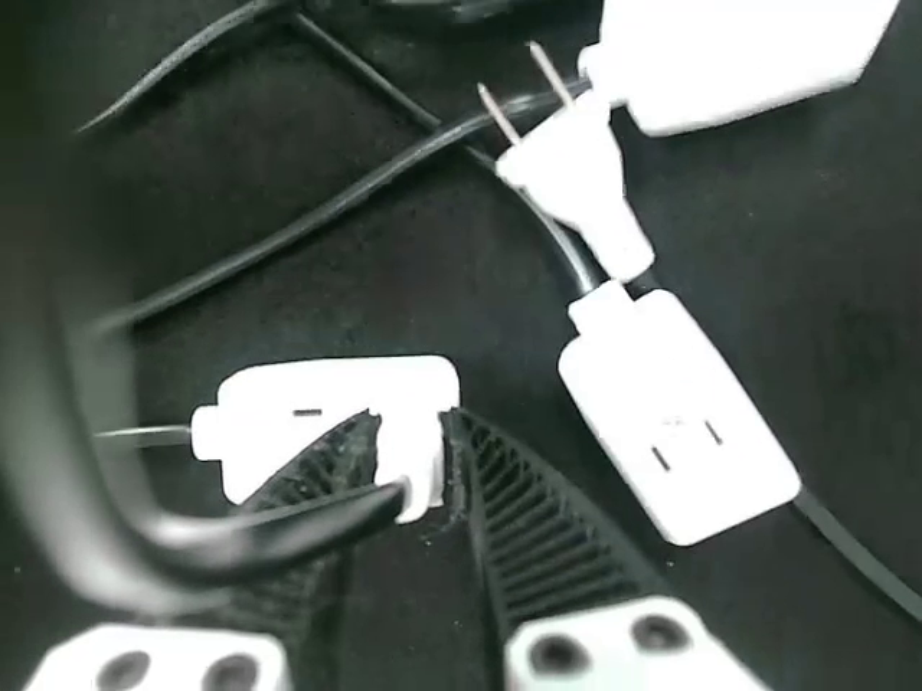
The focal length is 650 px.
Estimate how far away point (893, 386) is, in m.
0.159
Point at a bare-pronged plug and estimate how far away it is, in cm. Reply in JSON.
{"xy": [569, 166], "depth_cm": 13.5}
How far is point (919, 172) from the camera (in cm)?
15.3
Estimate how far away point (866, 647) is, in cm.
16.7
